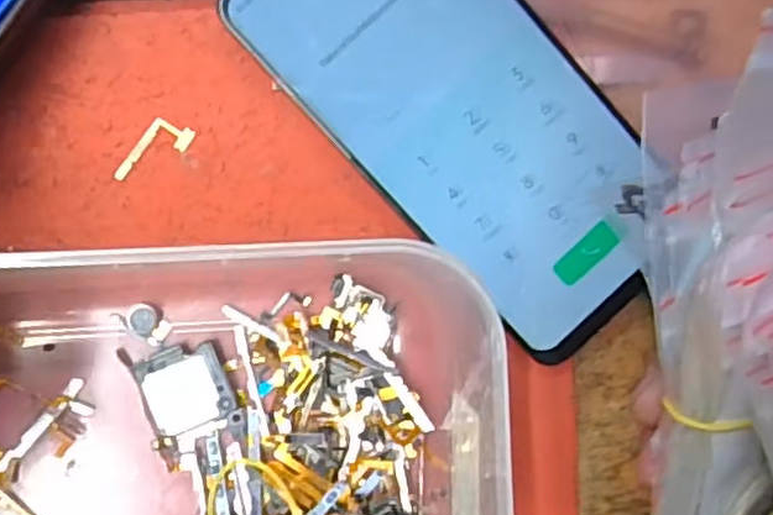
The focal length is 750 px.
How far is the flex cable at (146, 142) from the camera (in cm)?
23.2
